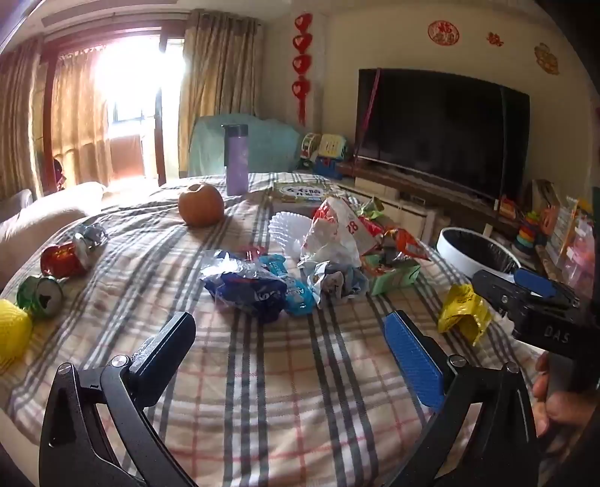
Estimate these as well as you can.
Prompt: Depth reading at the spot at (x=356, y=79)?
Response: Roughly 1490 mm

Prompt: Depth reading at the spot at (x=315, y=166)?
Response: Roughly 1788 mm

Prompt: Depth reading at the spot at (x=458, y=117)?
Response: Roughly 923 mm

